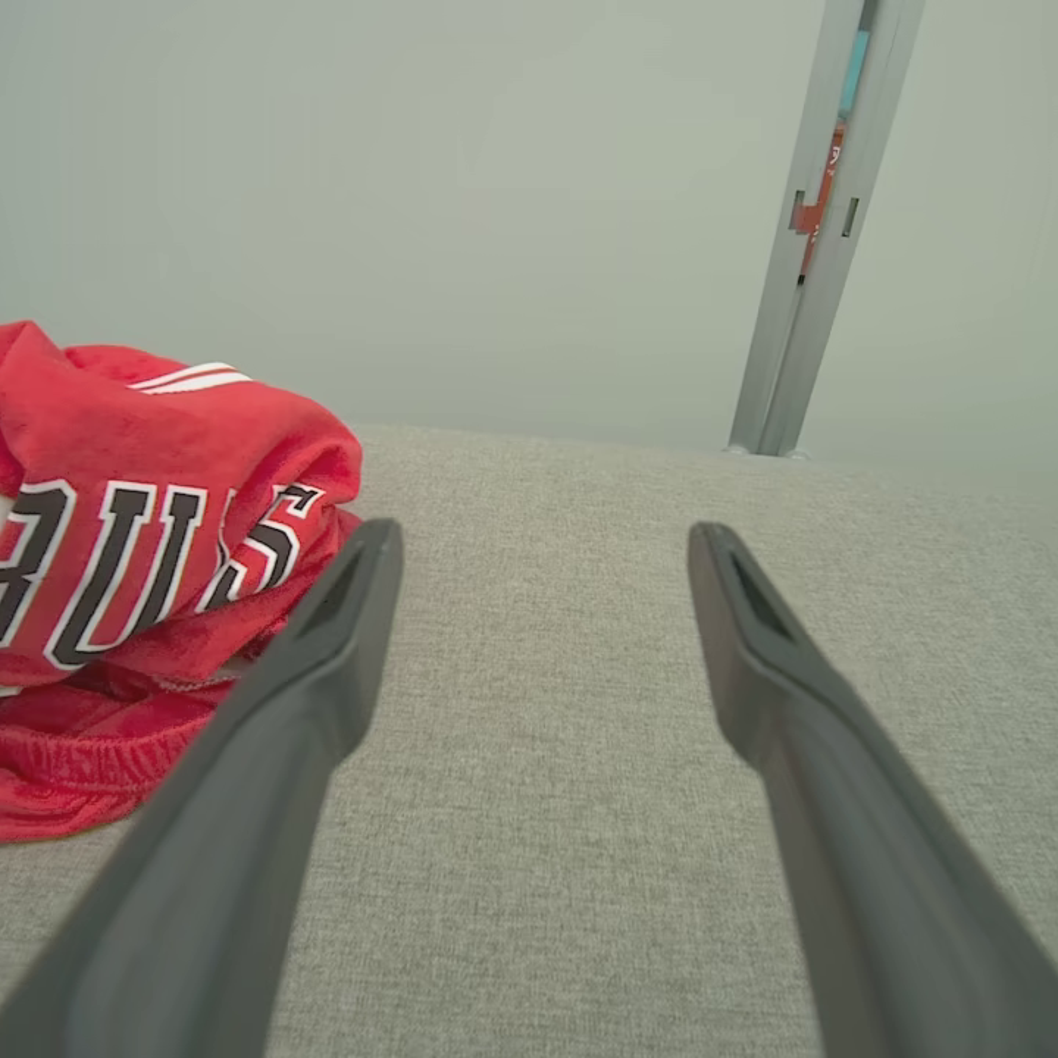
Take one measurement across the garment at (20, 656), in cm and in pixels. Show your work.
Actual size ≈ 14.7 cm
Edge pixels: (13, 839), (34, 327)
Size in pixels = sqrt((34 - 13)^2 + (839 - 327)^2) = 512 px
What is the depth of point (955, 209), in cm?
64.9
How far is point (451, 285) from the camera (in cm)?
70.9
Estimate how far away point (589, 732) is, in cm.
24.8
